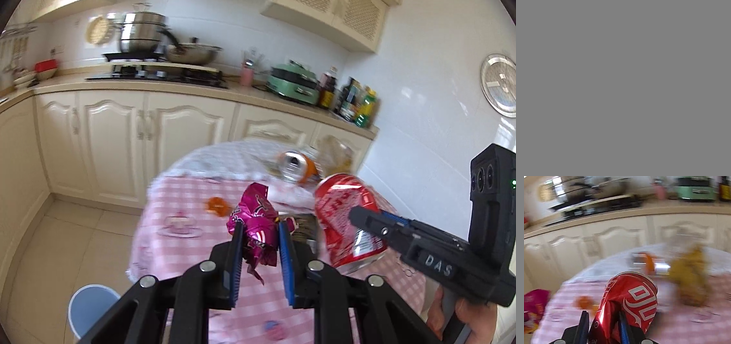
Does the yellow snack bag at <690, 276> sit beyond the 50 centimetres mark from the camera? Write 1 for yes and 0 for no.
=> 0
camera to the crushed red soda can at <627, 312> distance pls
[centimetres]
=> 11.2 centimetres
Could you figure out which of point <585, 264> and point <624, 301> is farther away?
=> point <585, 264>
Tell me how far into the scene point <690, 207> sits, measured from the camera. [centimetres]
=> 71.5 centimetres
Kindly provide the distance between the crushed red soda can at <627, 312> and point <704, 257>. [centimetres]
=> 19.3 centimetres
Taking depth into account, what's the distance between point <690, 207> and the yellow snack bag at <690, 276> in centimetres?
=> 61.7 centimetres
